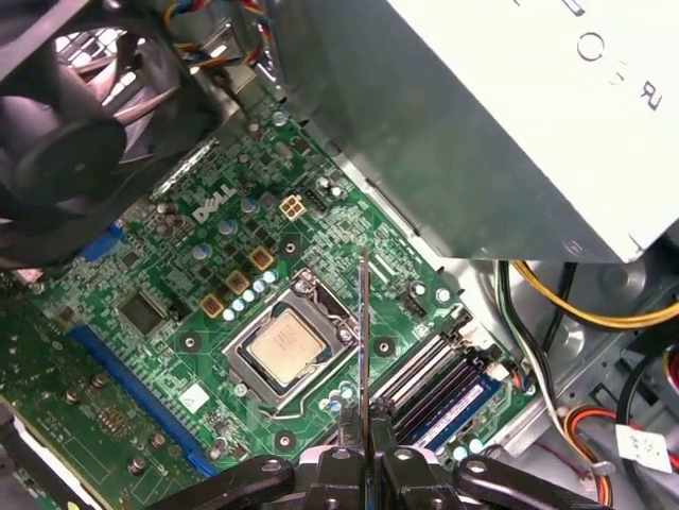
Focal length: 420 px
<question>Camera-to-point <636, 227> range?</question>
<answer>9.2 centimeters</answer>
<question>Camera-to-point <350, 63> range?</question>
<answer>13.4 centimeters</answer>
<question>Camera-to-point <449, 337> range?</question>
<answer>22.6 centimeters</answer>
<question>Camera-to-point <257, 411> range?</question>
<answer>23.2 centimeters</answer>
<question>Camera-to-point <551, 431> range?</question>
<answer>24.8 centimeters</answer>
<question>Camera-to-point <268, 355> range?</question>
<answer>22.5 centimeters</answer>
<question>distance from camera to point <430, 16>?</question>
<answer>9.0 centimeters</answer>
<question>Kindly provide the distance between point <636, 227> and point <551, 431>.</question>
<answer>20.0 centimeters</answer>
